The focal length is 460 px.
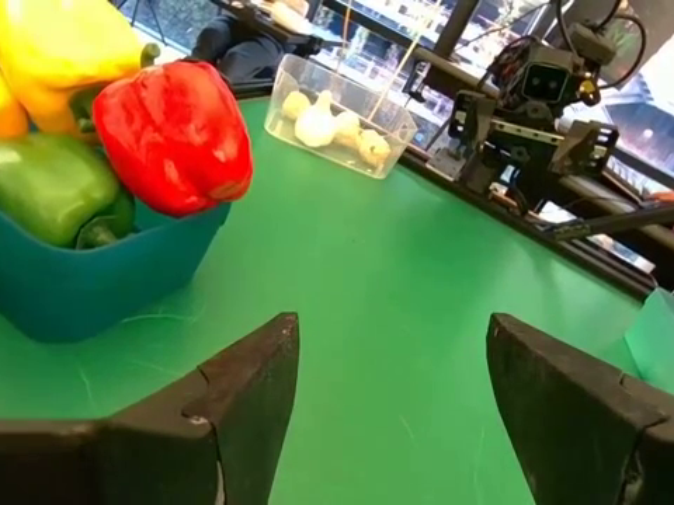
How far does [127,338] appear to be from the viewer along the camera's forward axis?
0.252 meters

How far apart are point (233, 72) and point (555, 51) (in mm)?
2384

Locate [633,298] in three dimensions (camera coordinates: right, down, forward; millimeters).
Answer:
(462, 71, 690)

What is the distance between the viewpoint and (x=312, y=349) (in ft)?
1.003

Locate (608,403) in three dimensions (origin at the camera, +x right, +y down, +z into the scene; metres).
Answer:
(0.038, 0.021, 0.062)

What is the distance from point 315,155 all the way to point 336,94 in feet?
0.326

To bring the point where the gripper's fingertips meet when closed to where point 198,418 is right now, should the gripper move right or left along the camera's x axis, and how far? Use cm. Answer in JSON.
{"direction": "left", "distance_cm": 3.1}

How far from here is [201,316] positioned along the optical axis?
287 mm

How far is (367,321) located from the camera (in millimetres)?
357

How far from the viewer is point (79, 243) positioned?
0.241m

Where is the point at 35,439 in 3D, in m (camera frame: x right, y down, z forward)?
(-0.024, 0.015, 0.036)

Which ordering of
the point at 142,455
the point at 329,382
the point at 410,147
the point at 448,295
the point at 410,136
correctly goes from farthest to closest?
the point at 410,147, the point at 410,136, the point at 448,295, the point at 329,382, the point at 142,455

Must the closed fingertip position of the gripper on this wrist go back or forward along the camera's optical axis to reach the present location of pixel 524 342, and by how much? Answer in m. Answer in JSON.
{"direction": "back", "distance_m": 0.024}

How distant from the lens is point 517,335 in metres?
0.088

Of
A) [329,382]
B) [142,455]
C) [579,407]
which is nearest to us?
[142,455]

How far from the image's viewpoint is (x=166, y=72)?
232mm

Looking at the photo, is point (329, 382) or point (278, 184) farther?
point (278, 184)

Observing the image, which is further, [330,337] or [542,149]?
[542,149]

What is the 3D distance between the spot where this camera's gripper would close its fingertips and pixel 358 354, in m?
0.218

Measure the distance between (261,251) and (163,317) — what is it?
116mm

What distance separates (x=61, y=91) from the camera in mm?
246

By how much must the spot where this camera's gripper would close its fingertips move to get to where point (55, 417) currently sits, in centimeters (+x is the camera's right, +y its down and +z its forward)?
(-13.8, 5.4, 9.4)

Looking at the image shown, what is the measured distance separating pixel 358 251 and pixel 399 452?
0.707 feet

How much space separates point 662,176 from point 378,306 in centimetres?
356.6

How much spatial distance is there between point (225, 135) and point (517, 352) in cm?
19.3

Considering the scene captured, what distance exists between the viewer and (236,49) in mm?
2545

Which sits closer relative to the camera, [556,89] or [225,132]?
[225,132]
